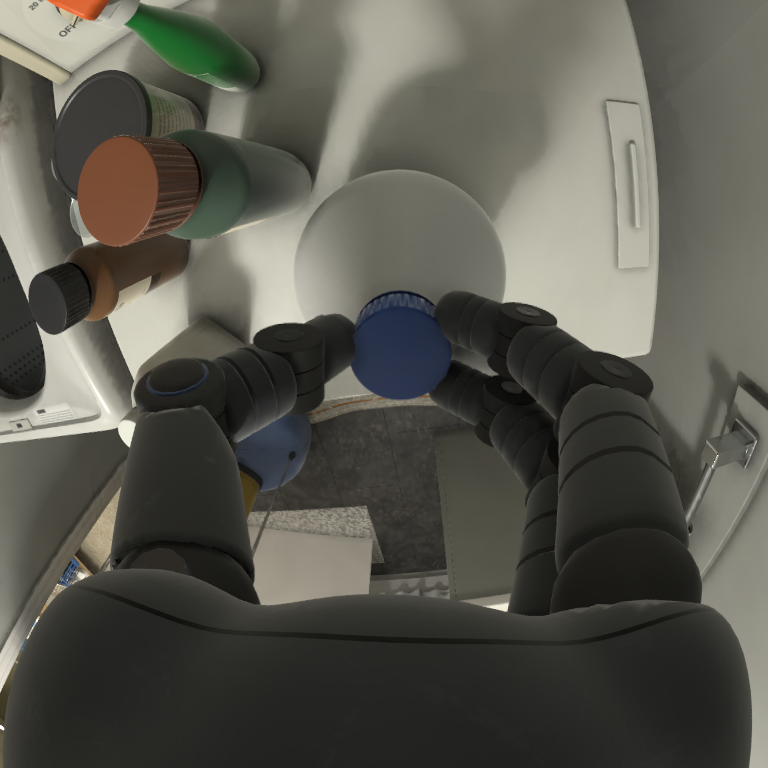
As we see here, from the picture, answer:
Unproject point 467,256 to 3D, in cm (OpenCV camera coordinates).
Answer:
(4.5, -6.9, 19.5)

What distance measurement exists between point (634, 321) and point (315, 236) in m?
0.414

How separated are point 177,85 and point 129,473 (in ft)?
1.513

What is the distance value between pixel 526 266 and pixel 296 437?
3.966 ft

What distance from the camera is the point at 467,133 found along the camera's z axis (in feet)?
1.066

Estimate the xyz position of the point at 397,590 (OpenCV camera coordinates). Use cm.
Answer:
(8.0, 121.8, 202.1)

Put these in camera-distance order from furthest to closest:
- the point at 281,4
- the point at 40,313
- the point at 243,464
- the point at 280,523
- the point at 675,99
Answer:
the point at 280,523 > the point at 243,464 > the point at 675,99 > the point at 281,4 > the point at 40,313

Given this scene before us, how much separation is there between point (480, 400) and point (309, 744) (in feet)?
0.424

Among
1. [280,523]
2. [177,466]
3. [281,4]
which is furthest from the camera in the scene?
[280,523]

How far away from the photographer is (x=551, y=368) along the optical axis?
99mm

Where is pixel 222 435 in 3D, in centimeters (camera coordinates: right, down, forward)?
(-3.8, 1.2, 8.4)

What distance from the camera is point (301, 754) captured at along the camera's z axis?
0.017 meters

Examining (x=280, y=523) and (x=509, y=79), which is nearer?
(x=509, y=79)

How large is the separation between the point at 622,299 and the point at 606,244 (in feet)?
0.245

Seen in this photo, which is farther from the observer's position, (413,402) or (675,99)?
(413,402)

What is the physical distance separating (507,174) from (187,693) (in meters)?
0.431

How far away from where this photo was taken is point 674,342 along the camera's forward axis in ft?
1.576

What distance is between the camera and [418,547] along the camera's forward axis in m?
2.015

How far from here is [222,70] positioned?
0.752 ft

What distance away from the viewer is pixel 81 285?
0.233 metres

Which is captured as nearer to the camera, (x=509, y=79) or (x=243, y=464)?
(x=509, y=79)

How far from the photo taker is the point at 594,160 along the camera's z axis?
324 millimetres

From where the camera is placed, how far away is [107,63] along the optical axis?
0.862ft
